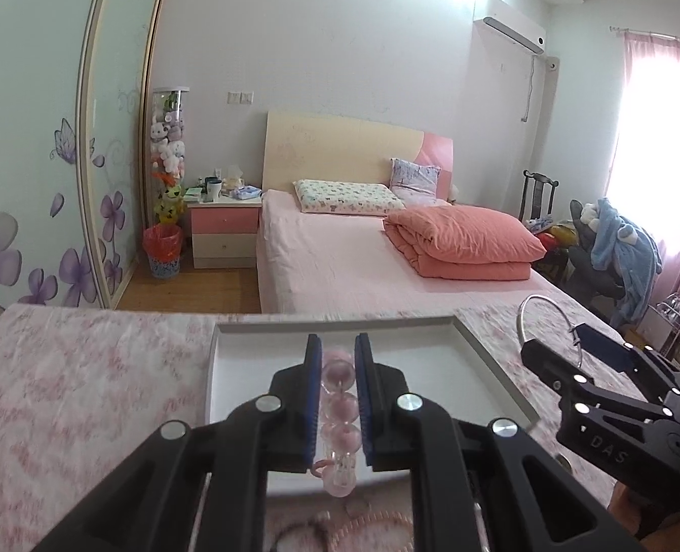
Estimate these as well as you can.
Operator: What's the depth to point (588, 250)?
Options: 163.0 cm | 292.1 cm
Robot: 163.0 cm
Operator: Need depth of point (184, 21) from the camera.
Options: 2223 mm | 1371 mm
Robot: 1371 mm
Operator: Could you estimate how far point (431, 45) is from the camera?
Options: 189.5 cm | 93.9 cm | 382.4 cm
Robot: 189.5 cm
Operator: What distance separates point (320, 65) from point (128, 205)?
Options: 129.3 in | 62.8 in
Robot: 62.8 in
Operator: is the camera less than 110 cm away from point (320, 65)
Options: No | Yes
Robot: No
